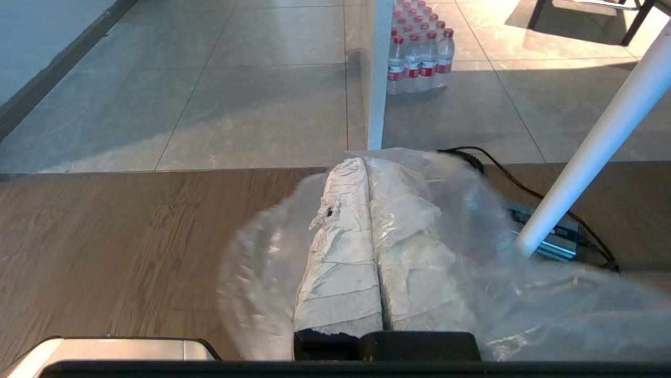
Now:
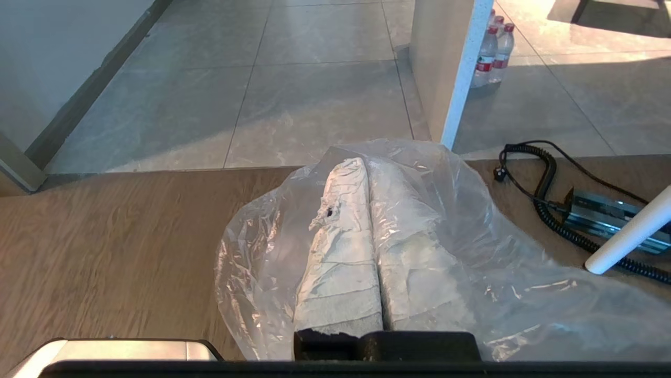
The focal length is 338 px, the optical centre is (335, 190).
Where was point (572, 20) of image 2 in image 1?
[528, 25]
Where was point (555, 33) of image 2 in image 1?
[509, 38]
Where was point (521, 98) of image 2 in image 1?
[463, 103]
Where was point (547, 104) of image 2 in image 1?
[487, 109]
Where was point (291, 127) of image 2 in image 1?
[229, 130]
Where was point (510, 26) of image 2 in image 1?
[449, 31]
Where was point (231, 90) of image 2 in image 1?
[178, 92]
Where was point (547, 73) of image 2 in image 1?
[494, 78]
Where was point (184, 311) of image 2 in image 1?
[88, 313]
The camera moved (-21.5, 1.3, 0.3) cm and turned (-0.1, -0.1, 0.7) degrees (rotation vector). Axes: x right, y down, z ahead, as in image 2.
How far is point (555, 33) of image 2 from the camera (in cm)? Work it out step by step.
Same point in image 1: (509, 38)
Lens distortion: small
With the camera's turn undone = (509, 38) rotated by (0.1, 0.1, -0.7) degrees = (508, 35)
Parallax in x = 508 - 555 = -47 px
Pixels from centre = 508 - 335 = 173 px
Depth = (focal length · move right - pixels from centre · move ahead) / parallax = (338 · (-21.5) - 173 · 0.3) / (-47) = (-7267 - 51.9) / (-47) = -7318.9 / (-47) = 155.7 cm
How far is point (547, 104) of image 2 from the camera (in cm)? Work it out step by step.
Same point in image 1: (487, 109)
Lens distortion: small
With the camera's turn undone = (487, 109) rotated by (0.1, 0.1, -0.7) degrees = (487, 106)
Parallax in x = 487 - 547 = -60 px
Pixels from centre = 487 - 335 = 152 px
Depth = (focal length · move right - pixels from centre · move ahead) / parallax = (338 · (-21.5) - 152 · 0.3) / (-60) = (-7267 - 45.6) / (-60) = -7312.6 / (-60) = 121.9 cm
